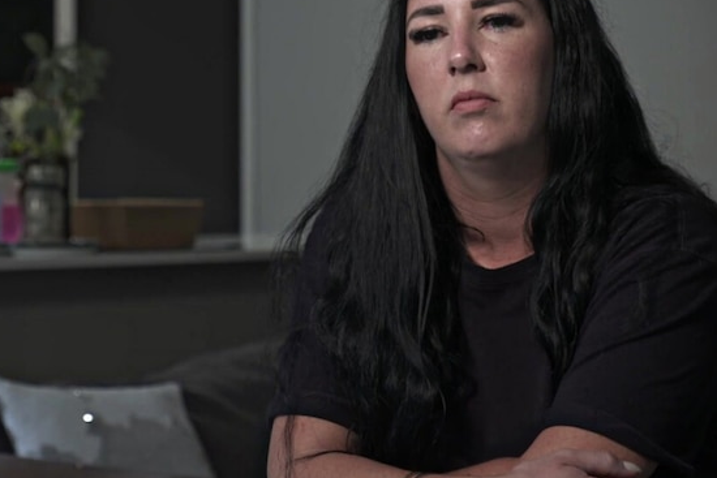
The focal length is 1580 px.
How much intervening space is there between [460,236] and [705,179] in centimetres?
395

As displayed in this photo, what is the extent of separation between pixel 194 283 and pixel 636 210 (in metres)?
2.32

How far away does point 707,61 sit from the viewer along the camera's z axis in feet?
18.3

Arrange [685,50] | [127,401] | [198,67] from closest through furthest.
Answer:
[127,401] → [685,50] → [198,67]

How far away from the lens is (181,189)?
763 centimetres

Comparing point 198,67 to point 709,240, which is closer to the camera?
point 709,240

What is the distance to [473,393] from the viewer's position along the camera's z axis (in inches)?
62.4

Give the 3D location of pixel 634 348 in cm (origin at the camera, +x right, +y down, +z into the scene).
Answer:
(26, 10, 152)

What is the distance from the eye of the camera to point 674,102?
5617 mm

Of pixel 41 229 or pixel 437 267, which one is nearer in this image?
pixel 437 267

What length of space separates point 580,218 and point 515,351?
0.15 m

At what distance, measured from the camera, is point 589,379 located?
1497 mm

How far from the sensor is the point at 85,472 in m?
1.99

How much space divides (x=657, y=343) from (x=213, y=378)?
1299 millimetres

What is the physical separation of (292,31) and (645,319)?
5.60 m

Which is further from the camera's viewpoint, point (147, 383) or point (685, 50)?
point (685, 50)

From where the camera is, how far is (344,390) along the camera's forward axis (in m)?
1.58

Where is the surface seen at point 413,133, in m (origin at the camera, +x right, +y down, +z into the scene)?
(0.06, -0.11, 1.67)

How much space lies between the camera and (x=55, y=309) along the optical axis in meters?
3.45

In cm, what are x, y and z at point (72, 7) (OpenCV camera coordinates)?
(-125, -102, 694)

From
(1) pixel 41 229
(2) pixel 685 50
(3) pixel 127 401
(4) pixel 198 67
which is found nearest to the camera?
(3) pixel 127 401

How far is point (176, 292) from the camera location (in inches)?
148

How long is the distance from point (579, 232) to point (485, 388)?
0.18 metres
